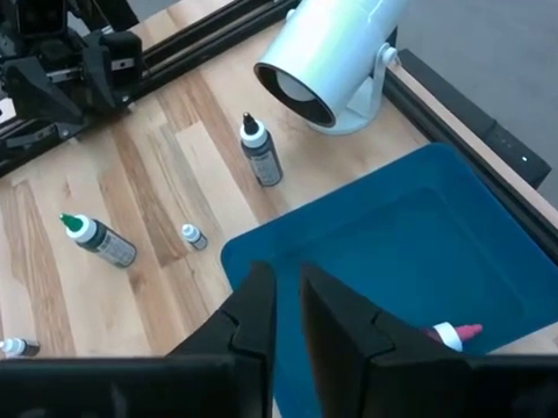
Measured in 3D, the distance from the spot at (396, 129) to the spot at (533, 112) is 124 cm.
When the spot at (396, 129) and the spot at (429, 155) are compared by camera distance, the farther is the spot at (396, 129).
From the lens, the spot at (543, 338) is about 36 cm away.
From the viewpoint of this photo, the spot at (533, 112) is 143 cm away.
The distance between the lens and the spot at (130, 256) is 46 cm.
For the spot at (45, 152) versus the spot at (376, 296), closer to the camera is the spot at (376, 296).
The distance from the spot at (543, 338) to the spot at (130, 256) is 44 cm.
